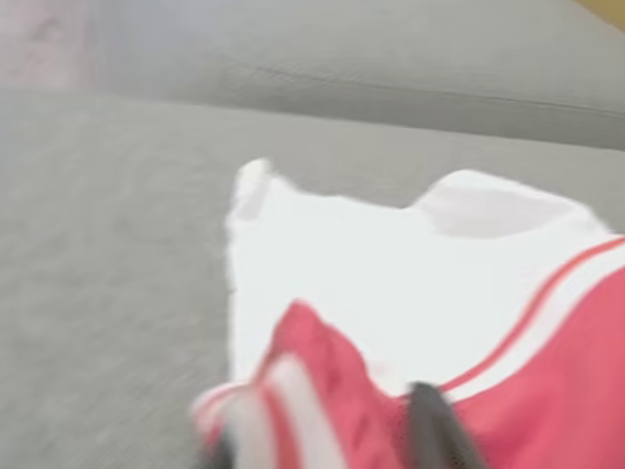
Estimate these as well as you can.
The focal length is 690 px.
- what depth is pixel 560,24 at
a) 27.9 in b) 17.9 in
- a
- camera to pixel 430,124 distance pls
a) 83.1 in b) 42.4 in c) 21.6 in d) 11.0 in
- c
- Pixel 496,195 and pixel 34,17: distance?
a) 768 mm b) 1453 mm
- b
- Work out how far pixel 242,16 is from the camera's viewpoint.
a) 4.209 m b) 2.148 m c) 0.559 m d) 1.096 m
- c
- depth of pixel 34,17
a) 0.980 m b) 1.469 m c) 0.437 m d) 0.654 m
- b
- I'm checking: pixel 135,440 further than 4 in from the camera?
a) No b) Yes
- b
